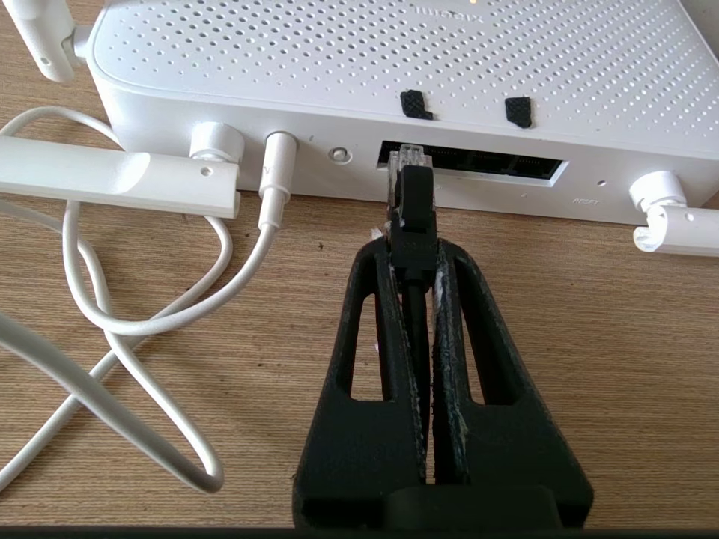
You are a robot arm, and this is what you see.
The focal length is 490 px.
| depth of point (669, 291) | 15.1 cm |
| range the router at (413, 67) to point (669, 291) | 10.7 cm |
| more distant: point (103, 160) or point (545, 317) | point (545, 317) |
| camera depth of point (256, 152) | 13.8 cm |
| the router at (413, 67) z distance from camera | 13.9 cm |
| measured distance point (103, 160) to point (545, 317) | 12.7 cm |
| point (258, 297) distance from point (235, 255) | 1.6 cm |
